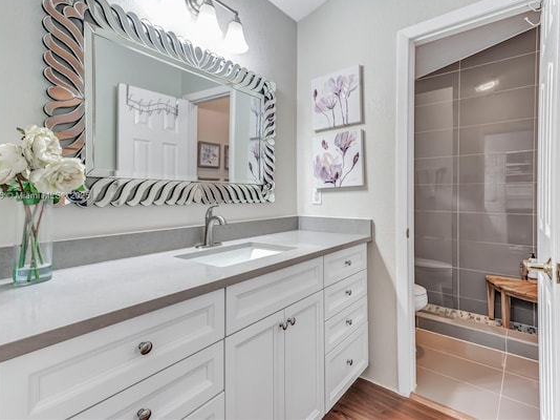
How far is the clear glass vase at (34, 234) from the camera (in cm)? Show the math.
Edge pixels: (33, 194), (31, 284)
Real size: about 26.6 cm
Size in the image = sqrt((33 - 31)^2 + (284 - 194)^2) = 90 px
Focal length: about 310 px
Distance from the camera = focal length * real size / size in the image = 310 * 26.6 / 90 = 91.6 cm
